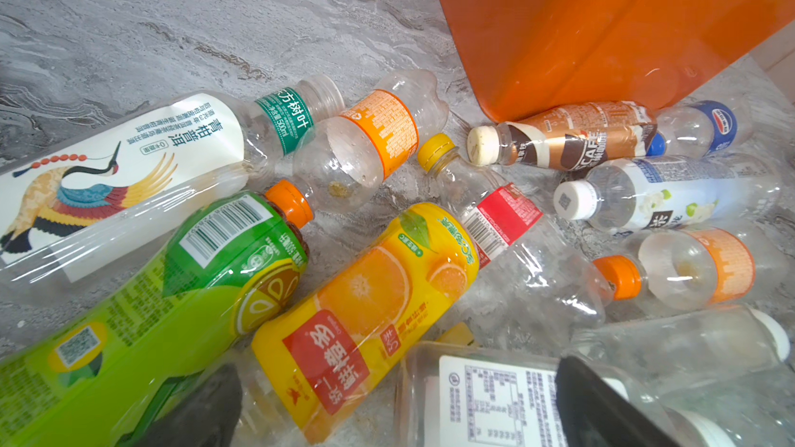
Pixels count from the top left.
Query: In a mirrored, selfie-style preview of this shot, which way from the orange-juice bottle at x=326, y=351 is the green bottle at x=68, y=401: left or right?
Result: Right
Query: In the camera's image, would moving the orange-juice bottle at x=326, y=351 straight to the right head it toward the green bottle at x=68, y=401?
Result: No
